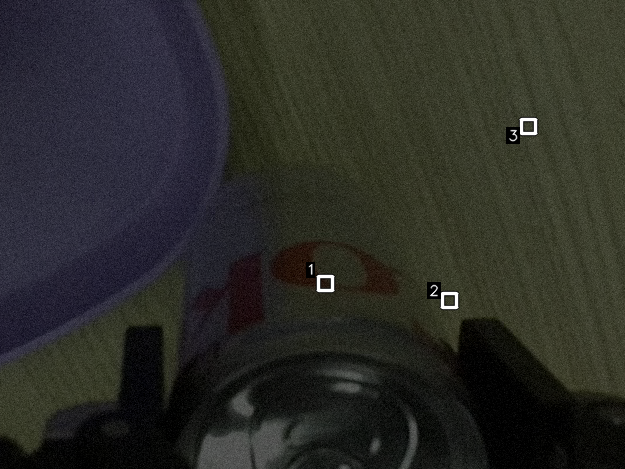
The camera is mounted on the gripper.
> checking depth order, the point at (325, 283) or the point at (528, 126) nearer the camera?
point at (325, 283)
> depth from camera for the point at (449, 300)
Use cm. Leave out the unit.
29.8
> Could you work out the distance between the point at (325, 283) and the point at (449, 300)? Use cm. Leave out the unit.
14.1
